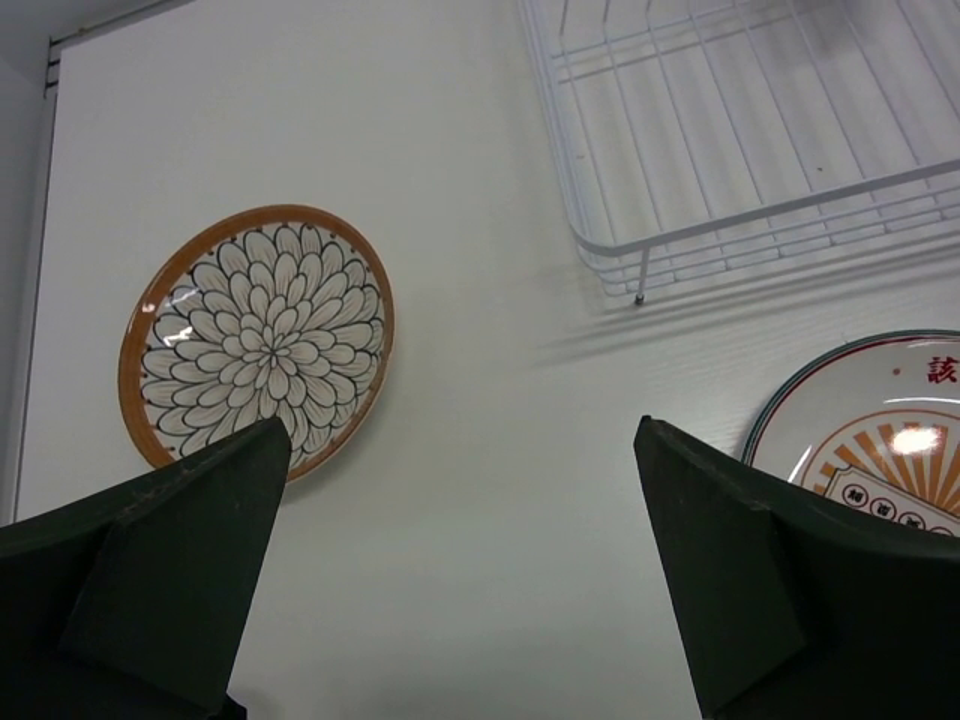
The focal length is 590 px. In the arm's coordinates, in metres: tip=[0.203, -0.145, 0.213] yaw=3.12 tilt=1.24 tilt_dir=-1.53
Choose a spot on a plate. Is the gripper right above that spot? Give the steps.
Plate: pixel (264, 321)
Spot straight below the gripper: (540, 518)
Gap right in the image: about -0.193 m
Gap up in the image: about 0.143 m
Image right, in the arm's axes = (cos(yaw), sin(yaw)) = (cos(3.12), sin(3.12)) = (-1.000, 0.022)
Image up, in the arm's axes = (-sin(yaw), cos(yaw)) = (-0.022, -1.000)
Move = gap right * image right + gap up * image up = -0.193 * (-1.000, 0.022) + 0.143 * (-0.022, -1.000) = (0.190, -0.147) m
New position = tip + move = (0.203, -0.145) + (0.190, -0.147) = (0.393, -0.292) m
Length of the move = sqrt(0.190^2 + (-0.147)^2) = 0.240 m
Lined up (within 0.02 m)? 0.240 >= 0.02, so no
